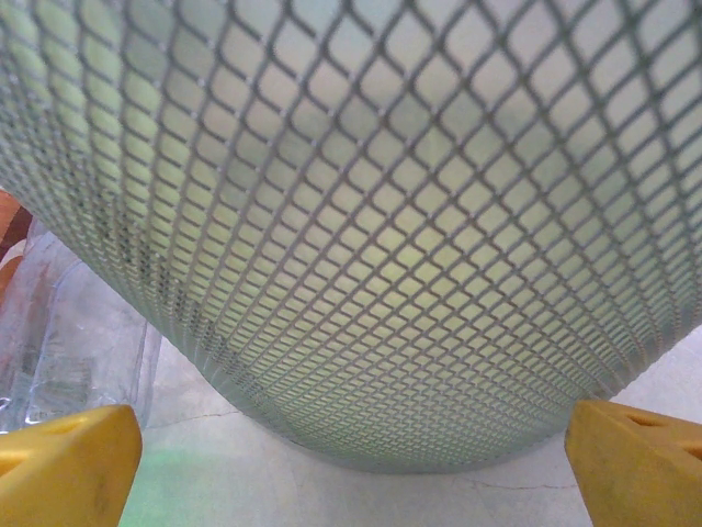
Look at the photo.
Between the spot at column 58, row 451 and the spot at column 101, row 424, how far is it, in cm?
About 1.0 centimeters, straight-line.
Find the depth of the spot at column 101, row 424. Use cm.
The camera is 8.0 centimeters from the spot at column 101, row 424.
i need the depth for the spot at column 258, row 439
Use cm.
The spot at column 258, row 439 sits about 16.1 centimeters away.
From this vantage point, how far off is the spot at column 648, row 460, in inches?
Close to 2.7 inches.
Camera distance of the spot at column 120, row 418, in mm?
I'd say 86 millimeters.
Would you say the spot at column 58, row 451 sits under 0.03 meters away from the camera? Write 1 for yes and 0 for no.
0
